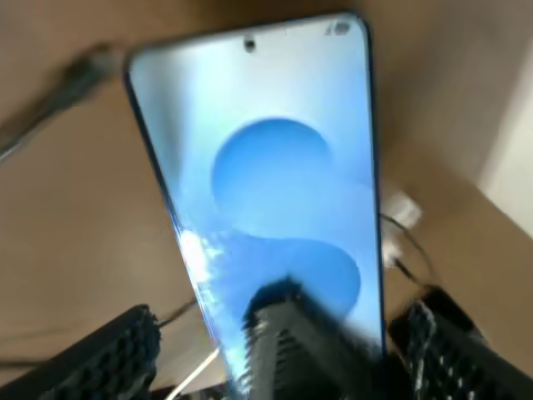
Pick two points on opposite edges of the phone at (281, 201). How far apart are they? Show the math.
True size: about 6.8 cm
Edges: (174, 220), (376, 185)
Apparent size = sqrt((376 - 174)^2 + (220 - 185)^2) = 205 px
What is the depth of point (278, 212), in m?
0.121
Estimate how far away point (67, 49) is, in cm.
14.0
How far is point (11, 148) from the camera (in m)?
0.158
